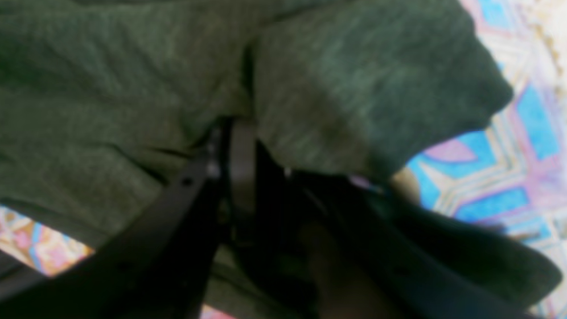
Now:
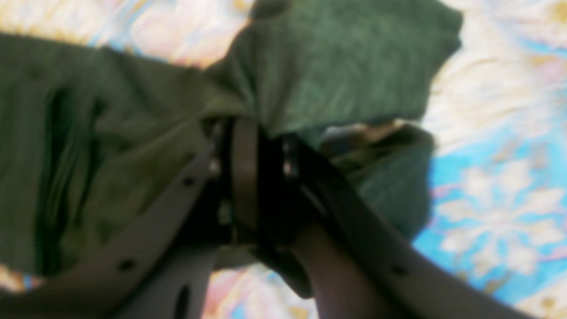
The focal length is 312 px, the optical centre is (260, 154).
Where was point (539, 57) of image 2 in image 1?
out of view
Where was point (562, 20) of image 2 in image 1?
out of view
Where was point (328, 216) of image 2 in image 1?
on the gripper
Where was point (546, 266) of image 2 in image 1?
out of view
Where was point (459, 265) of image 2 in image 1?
out of view
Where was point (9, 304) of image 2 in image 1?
on the gripper
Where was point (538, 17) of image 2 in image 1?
out of view
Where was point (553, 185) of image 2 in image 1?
out of view
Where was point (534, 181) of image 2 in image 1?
out of view
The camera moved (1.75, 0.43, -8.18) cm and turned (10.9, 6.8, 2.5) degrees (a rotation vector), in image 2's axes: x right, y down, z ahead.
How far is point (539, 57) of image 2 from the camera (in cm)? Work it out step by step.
Same point in image 1: out of view, so can't triangulate
Depth: about 15.1 cm
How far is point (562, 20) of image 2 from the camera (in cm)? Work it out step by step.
Same point in image 1: out of view, so can't triangulate
Depth: about 14.7 cm
